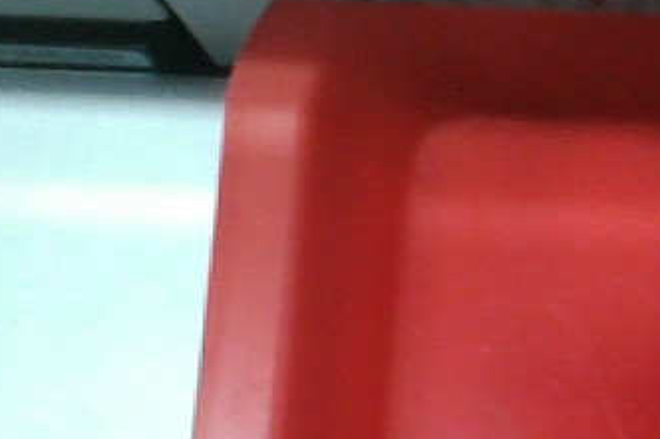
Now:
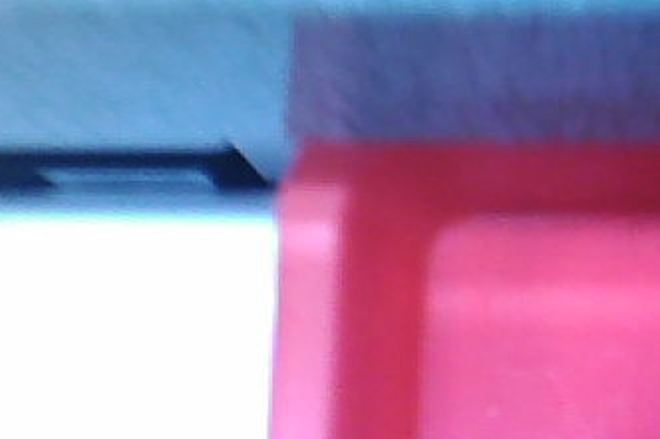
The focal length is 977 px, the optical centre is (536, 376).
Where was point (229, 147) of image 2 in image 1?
[172, 18]
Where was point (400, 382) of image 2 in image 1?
[375, 309]
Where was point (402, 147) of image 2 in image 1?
[386, 18]
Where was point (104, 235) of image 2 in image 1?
[20, 120]
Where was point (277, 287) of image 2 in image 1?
[228, 186]
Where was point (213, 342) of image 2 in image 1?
[151, 254]
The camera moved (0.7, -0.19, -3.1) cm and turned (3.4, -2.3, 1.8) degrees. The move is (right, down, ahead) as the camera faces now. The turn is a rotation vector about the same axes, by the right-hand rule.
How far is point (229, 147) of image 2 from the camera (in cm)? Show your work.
In image 1: (172, 18)
Lens distortion: small
With the camera's turn undone = (172, 18) rotated by (-3.4, 2.3, -1.8) degrees = (213, 97)
Shift in y = 97 - 147 = -50 px
Pixels from centre = 97 - 376 = -279 px
Depth = (focal length * move down - pixels from centre * move ahead) / shift = (977 * (-0.19) - (-279) * (-3.1)) / (-50) = (-185.63 - 864.9) / (-50) = -1050.53 / (-50) = 21.0 cm
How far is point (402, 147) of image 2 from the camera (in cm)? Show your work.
In image 1: (386, 18)
Lens distortion: small
With the camera's turn undone = (386, 18) rotated by (-3.4, 2.3, -1.8) degrees = (418, 88)
Shift in y = 88 - 147 = -59 px
Pixels from centre = 88 - 376 = -288 px
Depth = (focal length * move down - pixels from centre * move ahead) / shift = (977 * (-0.19) - (-288) * (-3.1)) / (-59) = (-185.63 - 892.8) / (-59) = -1078.43 / (-59) = 18.3 cm
